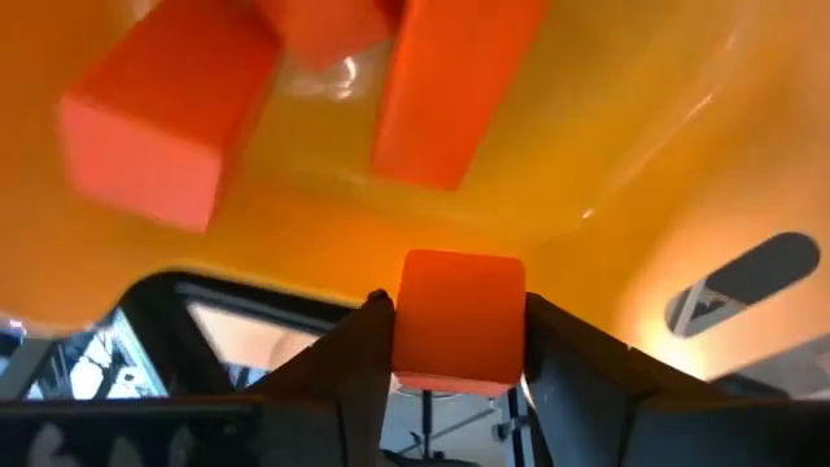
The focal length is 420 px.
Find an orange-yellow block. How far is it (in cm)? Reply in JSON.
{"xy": [459, 319], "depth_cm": 9.2}
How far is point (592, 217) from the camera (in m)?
0.221
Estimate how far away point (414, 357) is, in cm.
8.8
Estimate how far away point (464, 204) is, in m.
0.219
